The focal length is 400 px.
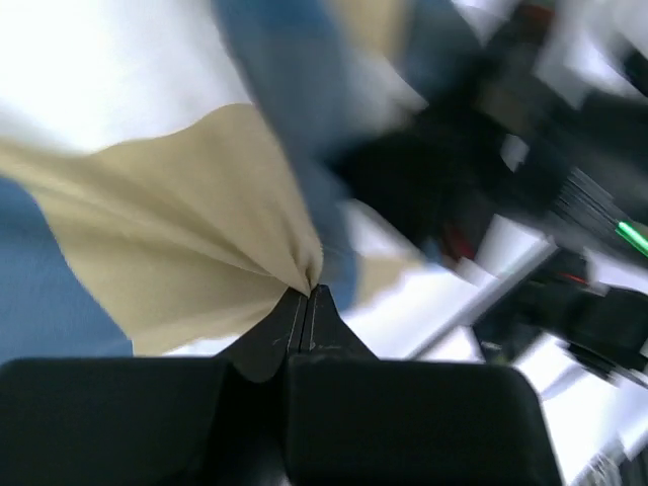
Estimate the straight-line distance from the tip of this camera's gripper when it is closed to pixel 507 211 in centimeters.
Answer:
8.9

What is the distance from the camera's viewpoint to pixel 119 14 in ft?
0.749

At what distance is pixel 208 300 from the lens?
289 millimetres

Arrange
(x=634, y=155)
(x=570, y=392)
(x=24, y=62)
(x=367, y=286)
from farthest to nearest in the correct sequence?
1. (x=570, y=392)
2. (x=367, y=286)
3. (x=24, y=62)
4. (x=634, y=155)

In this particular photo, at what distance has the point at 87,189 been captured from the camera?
0.244m

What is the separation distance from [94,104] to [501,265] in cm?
42.3

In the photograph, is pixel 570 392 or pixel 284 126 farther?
pixel 570 392

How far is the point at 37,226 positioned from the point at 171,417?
0.268m

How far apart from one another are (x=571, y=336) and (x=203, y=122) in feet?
1.337

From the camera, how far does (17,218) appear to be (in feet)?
0.775

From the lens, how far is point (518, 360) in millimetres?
520

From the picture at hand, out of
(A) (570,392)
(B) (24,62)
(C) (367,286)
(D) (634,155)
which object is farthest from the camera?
(A) (570,392)

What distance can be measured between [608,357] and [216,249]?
0.368 m

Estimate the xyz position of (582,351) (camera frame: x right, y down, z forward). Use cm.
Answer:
(26.2, 10.6, 39.8)

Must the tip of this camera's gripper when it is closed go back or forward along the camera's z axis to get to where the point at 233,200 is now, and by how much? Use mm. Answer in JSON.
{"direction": "forward", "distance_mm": 112}

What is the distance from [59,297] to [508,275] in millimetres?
445

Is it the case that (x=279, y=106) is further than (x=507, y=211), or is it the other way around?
(x=279, y=106)

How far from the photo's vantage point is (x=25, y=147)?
0.755 ft

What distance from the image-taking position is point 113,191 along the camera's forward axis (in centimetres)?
25.0

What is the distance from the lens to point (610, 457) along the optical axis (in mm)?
740

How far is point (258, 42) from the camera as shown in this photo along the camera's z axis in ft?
0.861

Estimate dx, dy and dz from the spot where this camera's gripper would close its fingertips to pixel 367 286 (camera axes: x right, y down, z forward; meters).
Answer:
(0.047, 0.021, 0.232)

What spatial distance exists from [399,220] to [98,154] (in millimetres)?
191

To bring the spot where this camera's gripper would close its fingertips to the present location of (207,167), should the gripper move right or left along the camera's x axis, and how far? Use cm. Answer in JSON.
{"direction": "left", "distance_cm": 7.1}

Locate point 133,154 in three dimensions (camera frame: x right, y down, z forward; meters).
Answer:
(-0.122, -0.059, 0.252)

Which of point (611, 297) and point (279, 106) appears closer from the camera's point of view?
point (279, 106)

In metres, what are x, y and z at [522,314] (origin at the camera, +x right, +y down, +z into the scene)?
(0.242, 0.082, 0.481)
